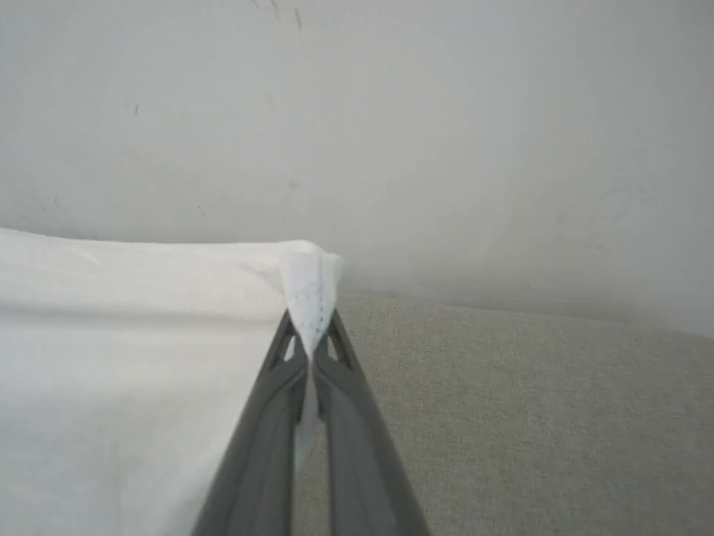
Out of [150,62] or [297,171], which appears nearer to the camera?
[150,62]

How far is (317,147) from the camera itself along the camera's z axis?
1.118 ft

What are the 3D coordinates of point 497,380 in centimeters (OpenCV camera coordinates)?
(10.6, 8.6, 29.5)

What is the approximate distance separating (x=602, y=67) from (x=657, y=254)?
0.734ft

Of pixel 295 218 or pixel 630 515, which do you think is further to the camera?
pixel 295 218

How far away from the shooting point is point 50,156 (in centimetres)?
37.3

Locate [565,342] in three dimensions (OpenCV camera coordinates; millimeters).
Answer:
(173, 62, 329)

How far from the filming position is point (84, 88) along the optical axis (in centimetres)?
31.0

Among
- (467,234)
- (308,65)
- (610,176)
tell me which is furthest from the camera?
(467,234)

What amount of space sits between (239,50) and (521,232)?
31.6 cm

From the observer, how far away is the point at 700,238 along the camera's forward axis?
0.38m

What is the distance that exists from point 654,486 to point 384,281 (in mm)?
303

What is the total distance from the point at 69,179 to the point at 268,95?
0.29 meters

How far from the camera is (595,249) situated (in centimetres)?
40.6

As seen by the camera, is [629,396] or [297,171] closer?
[629,396]

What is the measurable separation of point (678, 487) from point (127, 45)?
0.51 metres

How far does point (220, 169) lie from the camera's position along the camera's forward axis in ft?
1.21

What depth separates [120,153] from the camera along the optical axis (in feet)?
1.19

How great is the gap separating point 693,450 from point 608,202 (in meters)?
0.21

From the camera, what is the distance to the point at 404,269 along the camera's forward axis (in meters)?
0.46

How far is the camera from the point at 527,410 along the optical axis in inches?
10.95

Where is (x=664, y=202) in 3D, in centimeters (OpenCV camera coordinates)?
(27.5, -5.9, 35.6)

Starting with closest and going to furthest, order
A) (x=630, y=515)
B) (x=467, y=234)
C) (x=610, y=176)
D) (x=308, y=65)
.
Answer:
(x=630, y=515) < (x=308, y=65) < (x=610, y=176) < (x=467, y=234)
